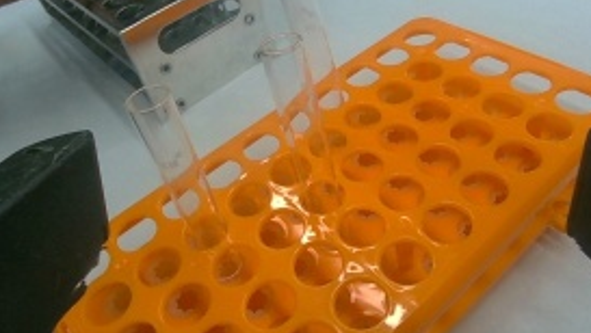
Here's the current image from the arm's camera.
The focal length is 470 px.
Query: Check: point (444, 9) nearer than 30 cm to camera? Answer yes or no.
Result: No.
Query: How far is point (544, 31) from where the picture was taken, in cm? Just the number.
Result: 31.9
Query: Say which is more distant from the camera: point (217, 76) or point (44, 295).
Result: point (217, 76)
